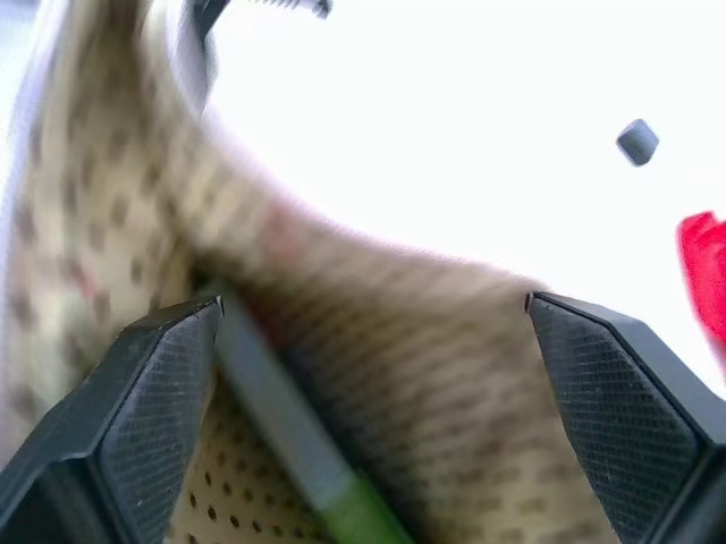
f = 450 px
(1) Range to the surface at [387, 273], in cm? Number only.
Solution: 10.7
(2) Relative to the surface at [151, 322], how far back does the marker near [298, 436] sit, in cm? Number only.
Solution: 6.4
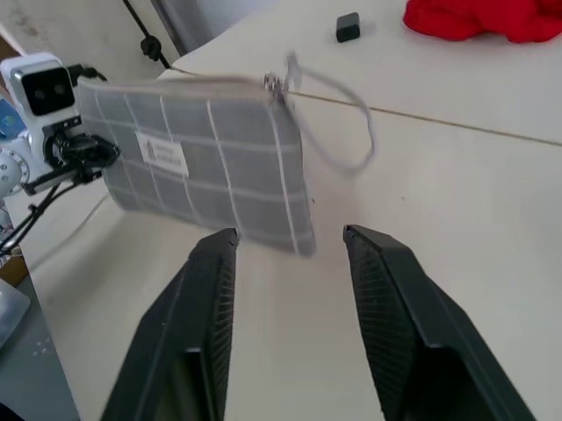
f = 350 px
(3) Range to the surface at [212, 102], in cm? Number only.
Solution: 23.3
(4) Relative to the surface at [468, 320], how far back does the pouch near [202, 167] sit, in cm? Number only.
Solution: 21.3
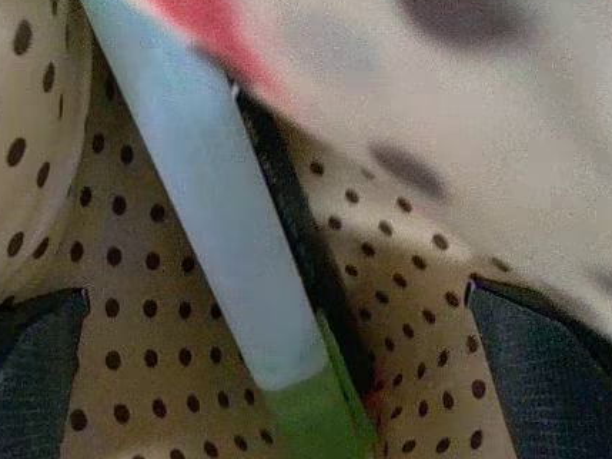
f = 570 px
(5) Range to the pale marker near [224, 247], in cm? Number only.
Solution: 10.2
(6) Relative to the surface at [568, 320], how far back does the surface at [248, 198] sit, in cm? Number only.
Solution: 2.1
